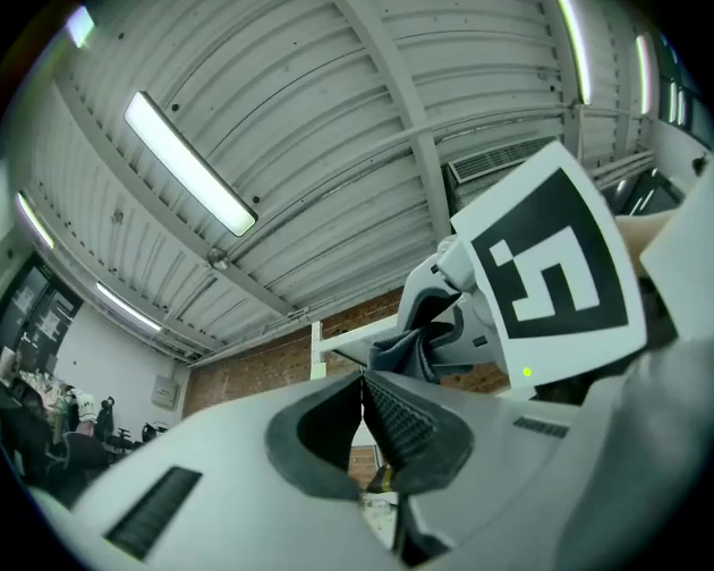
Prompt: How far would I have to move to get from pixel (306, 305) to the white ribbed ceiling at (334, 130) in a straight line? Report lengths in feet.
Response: It's about 6.3 ft.

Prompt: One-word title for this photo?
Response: Workshop

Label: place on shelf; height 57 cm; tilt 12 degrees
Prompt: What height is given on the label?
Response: The height given is 57 cm.

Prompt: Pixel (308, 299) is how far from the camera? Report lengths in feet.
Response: Approximately 7.0 ft.

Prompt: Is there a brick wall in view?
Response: Yes, a brick wall is visible in the background.

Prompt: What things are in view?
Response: Gripper fingers, black-and-white marker, dark cloth, ceiling, lights, brick wall

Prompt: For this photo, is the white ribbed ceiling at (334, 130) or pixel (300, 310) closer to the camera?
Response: The white ribbed ceiling at (334, 130) is closest.

